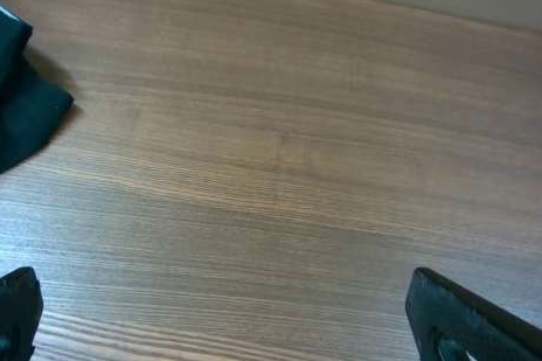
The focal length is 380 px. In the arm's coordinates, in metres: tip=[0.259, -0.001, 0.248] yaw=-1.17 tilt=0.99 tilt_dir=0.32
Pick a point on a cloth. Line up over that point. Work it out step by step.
Cloth: at (20, 105)
Spot straight below the gripper: (186, 347)
Error right in the image ≈ -0.182 m
Error up in the image ≈ 0.214 m
Image right, in the arm's axes = (cos(yaw), sin(yaw)) = (cos(-1.17), sin(-1.17)) = (0.390, -0.921)
Image up, in the arm's axes = (-sin(yaw), cos(yaw)) = (0.921, 0.390)
Move = error right · image right + error up · image up = -0.182 · (0.390, -0.921) + 0.214 · (0.921, 0.390) = (0.126, 0.251) m
Target = tip + move = (0.259, -0.001) + (0.126, 0.251) = (0.385, 0.250) m
Length of the move = √(0.126² + 0.251²) = 0.281 m
Lined up before moving (within 0.02 m)? 0.281 ≥ 0.02, so no
